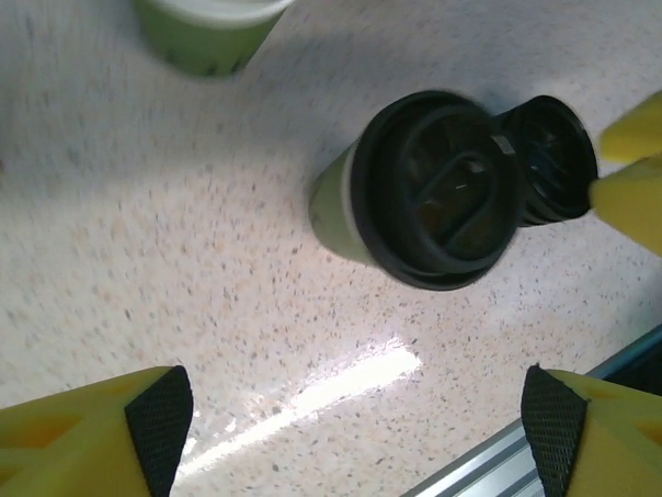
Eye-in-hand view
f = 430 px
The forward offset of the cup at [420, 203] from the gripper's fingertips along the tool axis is 8.8 cm.
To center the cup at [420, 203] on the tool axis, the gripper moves 2.4 cm right and 0.7 cm up.
